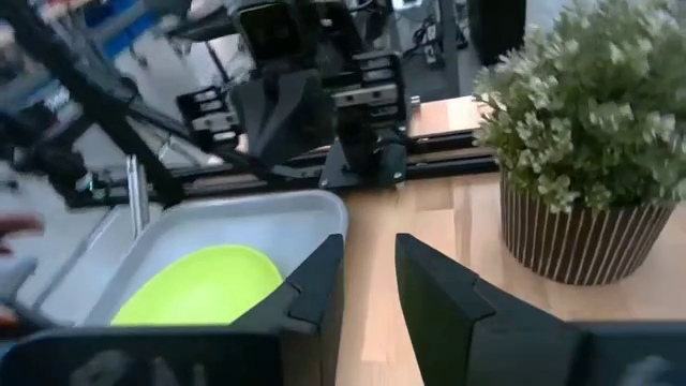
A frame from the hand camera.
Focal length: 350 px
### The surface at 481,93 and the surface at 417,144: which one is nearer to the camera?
surface at 481,93

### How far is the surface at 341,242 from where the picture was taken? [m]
0.098

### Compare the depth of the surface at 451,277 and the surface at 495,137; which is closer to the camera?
surface at 451,277

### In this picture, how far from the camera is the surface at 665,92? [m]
0.189

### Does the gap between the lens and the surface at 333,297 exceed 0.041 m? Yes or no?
yes

